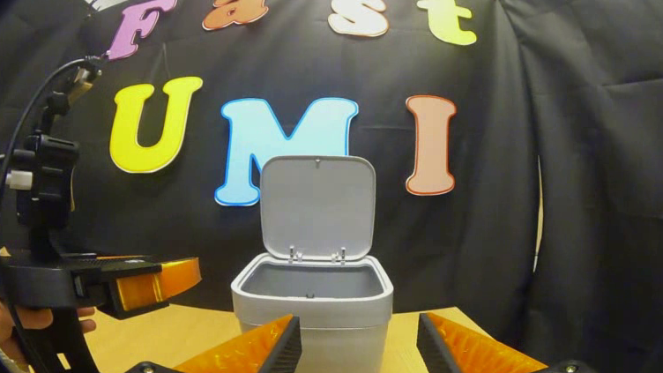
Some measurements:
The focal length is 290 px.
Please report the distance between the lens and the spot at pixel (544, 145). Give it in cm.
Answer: 62.3 cm
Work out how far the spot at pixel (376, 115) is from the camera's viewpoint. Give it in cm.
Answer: 68.0 cm
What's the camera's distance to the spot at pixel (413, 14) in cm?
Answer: 73.3 cm
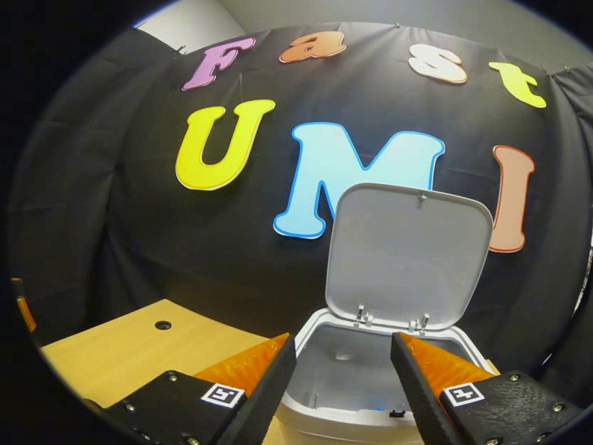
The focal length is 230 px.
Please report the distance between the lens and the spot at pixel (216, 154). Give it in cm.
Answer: 55.7 cm
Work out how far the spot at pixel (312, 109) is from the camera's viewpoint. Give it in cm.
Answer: 49.9 cm
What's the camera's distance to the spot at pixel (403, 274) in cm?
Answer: 22.9 cm
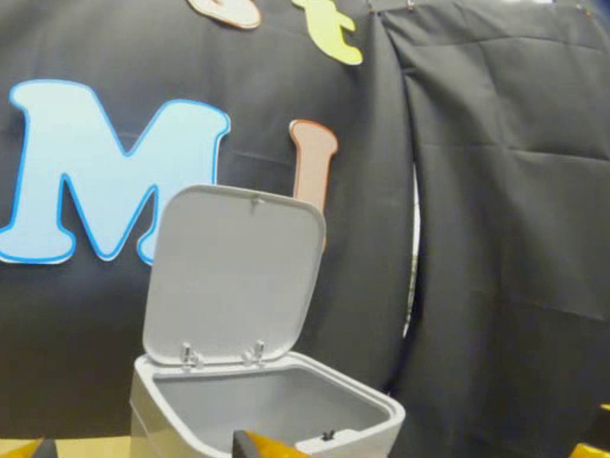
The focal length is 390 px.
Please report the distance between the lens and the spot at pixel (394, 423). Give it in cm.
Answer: 28.9 cm
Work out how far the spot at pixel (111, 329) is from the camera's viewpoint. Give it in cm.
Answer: 54.8 cm
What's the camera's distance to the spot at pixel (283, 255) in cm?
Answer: 43.7 cm
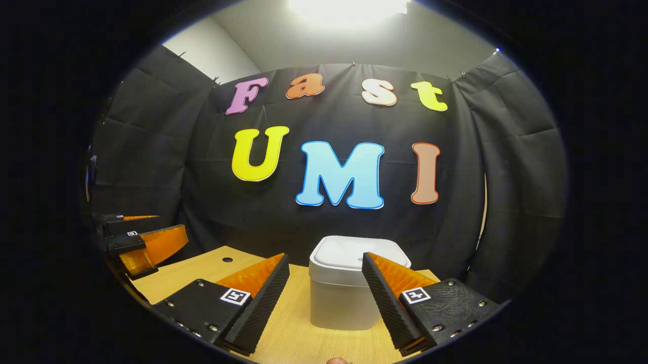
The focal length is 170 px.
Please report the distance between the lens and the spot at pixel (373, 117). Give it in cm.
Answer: 64.4 cm
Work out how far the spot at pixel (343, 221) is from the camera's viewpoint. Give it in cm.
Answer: 62.1 cm
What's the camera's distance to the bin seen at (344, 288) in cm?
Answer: 22.8 cm
